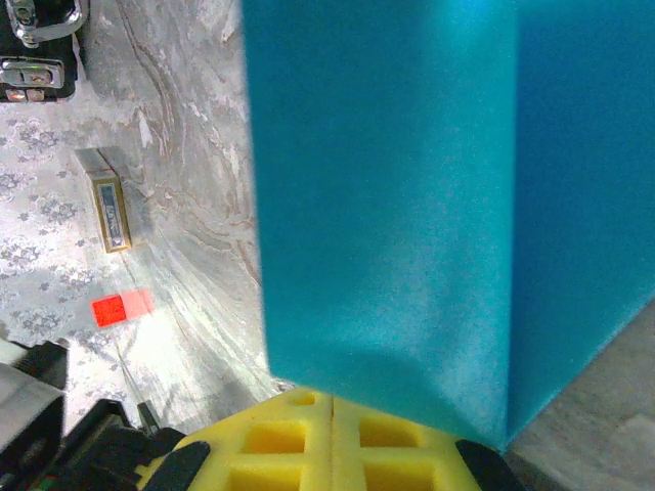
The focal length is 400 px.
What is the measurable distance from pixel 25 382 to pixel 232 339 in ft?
0.222

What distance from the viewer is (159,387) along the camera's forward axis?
0.383m

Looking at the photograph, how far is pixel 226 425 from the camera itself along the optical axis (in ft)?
0.227

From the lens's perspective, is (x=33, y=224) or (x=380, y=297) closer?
(x=380, y=297)

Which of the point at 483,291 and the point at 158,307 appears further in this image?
the point at 158,307

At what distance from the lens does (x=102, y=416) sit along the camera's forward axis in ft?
0.590

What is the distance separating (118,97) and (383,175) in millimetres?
227

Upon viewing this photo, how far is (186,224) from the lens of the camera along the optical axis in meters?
0.176

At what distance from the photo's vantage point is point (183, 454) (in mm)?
61

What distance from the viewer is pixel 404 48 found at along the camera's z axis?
2.06 inches

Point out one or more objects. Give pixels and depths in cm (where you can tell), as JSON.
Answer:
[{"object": "folded paper", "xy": [409, 205], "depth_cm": 5.7}, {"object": "red block", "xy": [122, 308]}, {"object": "card", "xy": [107, 212], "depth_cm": 29.0}]

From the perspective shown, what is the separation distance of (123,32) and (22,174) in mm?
561

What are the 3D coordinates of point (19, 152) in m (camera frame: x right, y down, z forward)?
(-0.479, -0.144, 0.613)

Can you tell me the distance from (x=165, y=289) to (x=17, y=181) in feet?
1.723

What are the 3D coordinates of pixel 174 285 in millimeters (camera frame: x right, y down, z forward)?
(-87, 22, 224)

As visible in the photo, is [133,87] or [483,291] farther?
[133,87]

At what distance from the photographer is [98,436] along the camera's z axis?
0.569 feet

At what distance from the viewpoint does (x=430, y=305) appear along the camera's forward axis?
2.30 inches
